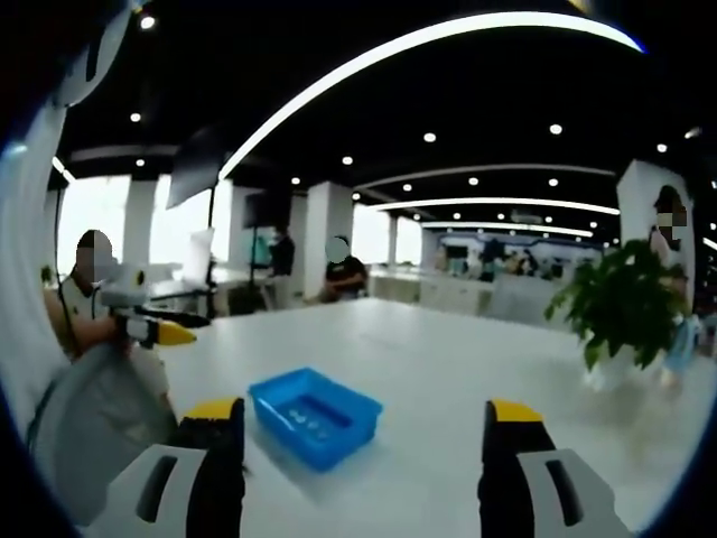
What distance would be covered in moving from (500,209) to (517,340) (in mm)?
4947

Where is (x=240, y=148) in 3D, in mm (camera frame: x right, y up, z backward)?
(-1612, 1845, -2471)

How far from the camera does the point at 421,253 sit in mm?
5117

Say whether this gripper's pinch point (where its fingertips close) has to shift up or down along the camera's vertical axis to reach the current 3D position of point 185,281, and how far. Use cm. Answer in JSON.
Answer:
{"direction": "up", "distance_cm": 8.7}

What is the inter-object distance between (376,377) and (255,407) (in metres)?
0.26

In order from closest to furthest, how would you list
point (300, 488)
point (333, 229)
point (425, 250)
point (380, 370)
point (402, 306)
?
point (300, 488), point (380, 370), point (402, 306), point (333, 229), point (425, 250)

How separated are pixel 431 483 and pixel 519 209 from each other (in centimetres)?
559.2

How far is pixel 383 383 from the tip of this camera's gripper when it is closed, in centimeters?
35.3

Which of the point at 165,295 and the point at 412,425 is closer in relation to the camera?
the point at 412,425

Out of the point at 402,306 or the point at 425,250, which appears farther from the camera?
the point at 425,250

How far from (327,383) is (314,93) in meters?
2.16

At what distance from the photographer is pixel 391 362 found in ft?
1.82

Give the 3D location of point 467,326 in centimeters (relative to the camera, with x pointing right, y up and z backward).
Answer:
(42.7, -15.9, -88.2)

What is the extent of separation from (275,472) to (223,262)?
4292mm

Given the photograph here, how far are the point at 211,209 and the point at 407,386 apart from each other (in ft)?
3.47

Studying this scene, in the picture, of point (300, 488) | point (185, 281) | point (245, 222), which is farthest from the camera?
point (245, 222)

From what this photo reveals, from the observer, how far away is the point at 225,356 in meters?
0.49

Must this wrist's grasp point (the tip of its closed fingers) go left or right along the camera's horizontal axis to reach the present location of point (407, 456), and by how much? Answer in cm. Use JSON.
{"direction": "right", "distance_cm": 5.5}

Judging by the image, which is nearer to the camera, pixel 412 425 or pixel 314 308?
pixel 412 425

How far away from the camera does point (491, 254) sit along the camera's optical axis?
457.9cm

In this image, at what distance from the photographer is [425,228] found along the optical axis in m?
5.32

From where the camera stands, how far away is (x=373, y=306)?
3.951 ft

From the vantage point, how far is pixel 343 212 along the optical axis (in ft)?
13.57

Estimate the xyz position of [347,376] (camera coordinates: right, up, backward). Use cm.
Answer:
(-2.9, -18.7, -47.6)

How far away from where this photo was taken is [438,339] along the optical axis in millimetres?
731

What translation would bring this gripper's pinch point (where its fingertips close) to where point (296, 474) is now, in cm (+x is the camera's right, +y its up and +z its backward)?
(-8.0, -15.7, -8.1)

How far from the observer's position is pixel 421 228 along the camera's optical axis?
530.4 cm
